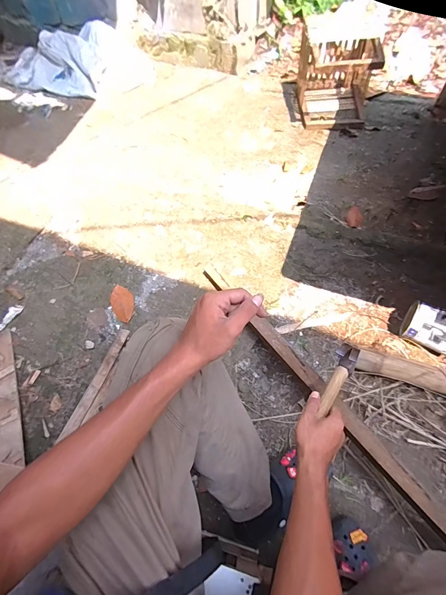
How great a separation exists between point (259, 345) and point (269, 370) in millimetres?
76

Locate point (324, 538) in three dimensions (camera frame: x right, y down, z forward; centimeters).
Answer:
(12.6, 29.7, 38.1)

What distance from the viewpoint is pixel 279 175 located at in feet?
4.166

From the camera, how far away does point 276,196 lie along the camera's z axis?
1195 millimetres

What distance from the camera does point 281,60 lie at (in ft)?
5.737

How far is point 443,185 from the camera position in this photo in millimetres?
1153

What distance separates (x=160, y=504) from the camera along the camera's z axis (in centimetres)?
40.4

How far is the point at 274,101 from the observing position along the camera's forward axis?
1554 millimetres

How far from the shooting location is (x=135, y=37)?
178.8 cm

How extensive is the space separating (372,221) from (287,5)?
156.6 cm

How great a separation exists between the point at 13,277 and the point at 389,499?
1282 mm

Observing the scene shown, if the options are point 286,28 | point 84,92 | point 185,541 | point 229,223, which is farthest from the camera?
point 286,28

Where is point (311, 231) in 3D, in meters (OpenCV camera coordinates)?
(0.311, -0.233, 1.087)

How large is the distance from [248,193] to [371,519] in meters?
1.061

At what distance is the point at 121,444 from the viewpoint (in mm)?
332

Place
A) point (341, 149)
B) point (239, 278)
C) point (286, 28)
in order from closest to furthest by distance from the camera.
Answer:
point (239, 278) → point (341, 149) → point (286, 28)

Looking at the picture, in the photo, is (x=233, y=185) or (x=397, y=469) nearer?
(x=397, y=469)

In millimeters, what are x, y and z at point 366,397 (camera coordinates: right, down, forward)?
(371, 258, 795)

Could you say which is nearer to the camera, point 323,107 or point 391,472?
point 391,472

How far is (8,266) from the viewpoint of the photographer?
43.44 inches

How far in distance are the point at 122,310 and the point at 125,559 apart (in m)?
0.691

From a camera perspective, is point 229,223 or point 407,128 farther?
point 407,128

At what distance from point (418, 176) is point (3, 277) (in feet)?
5.227
